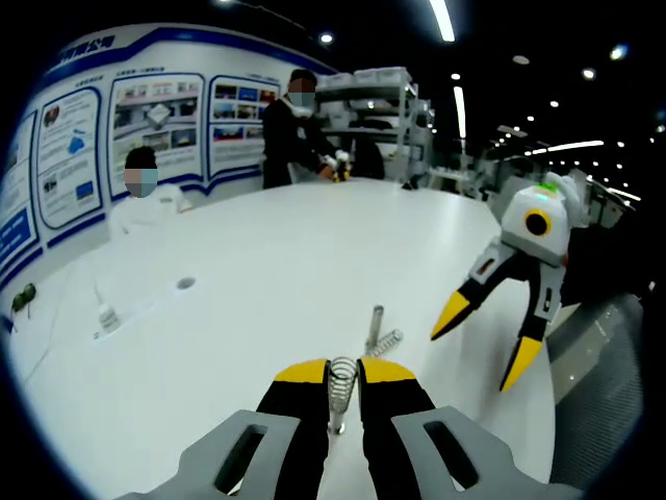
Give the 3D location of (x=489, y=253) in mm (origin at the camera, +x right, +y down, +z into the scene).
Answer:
(155, -2, 189)

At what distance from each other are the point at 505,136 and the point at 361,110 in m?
3.913

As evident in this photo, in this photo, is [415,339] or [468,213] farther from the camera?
[468,213]

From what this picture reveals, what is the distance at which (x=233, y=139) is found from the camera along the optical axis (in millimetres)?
1844

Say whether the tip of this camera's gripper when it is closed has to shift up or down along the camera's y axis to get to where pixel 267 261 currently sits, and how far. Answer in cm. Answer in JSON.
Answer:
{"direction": "up", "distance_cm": 4.6}

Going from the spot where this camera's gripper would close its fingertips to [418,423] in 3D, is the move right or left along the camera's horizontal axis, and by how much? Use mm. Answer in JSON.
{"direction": "right", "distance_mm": 20}

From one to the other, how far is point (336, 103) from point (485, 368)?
358.0 centimetres

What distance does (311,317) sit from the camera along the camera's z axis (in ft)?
0.948

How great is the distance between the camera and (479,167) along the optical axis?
4443 millimetres

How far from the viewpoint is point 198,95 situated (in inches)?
51.19

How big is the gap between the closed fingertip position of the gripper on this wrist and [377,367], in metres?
0.029

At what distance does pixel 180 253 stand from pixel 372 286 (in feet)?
1.444

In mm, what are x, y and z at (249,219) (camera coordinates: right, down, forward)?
(-285, -116, 661)

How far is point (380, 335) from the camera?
26.2 centimetres

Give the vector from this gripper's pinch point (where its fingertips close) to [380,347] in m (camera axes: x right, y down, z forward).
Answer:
(0.046, 0.050, 0.128)

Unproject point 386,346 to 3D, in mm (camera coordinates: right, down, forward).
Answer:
(58, 109, 245)

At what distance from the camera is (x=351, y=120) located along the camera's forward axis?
2190 mm

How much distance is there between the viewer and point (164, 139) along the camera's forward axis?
1.238 metres

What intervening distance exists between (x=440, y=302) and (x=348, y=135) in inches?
104.30

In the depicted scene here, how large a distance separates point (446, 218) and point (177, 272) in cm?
87.8

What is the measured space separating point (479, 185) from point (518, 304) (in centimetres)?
566.1

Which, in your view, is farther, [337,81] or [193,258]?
[337,81]

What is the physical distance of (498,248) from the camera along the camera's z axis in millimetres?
185

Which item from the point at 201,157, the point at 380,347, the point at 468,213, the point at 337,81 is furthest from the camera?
the point at 337,81

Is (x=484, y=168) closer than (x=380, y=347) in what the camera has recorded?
No

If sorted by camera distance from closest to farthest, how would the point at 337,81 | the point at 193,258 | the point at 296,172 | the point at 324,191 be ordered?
the point at 193,258 < the point at 324,191 < the point at 296,172 < the point at 337,81

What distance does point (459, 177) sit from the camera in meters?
4.632
